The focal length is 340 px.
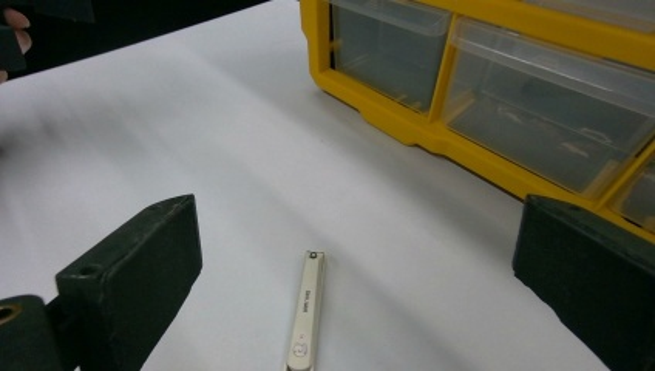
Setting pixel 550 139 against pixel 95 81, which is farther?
pixel 95 81

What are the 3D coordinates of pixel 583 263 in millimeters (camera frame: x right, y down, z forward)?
(55, 17, 72)

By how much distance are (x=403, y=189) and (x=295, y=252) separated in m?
0.093

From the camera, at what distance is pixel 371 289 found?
0.195 metres

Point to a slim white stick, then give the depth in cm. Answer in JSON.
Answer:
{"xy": [306, 323], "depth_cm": 17.2}

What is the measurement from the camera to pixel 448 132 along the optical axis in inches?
10.05

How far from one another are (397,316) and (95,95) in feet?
1.209

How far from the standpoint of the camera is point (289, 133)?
298mm

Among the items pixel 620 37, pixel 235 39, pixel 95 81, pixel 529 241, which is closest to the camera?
pixel 529 241

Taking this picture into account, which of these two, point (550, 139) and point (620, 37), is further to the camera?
point (550, 139)

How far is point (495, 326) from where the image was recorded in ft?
0.585

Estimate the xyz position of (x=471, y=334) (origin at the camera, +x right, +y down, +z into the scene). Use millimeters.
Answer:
(76, 79, 176)

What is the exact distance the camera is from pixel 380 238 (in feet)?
0.719

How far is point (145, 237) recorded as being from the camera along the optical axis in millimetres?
70

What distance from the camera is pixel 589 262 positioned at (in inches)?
2.77

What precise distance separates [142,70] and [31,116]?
4.60 inches

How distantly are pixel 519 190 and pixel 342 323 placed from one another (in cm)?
14.9

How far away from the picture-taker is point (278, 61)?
0.392 m
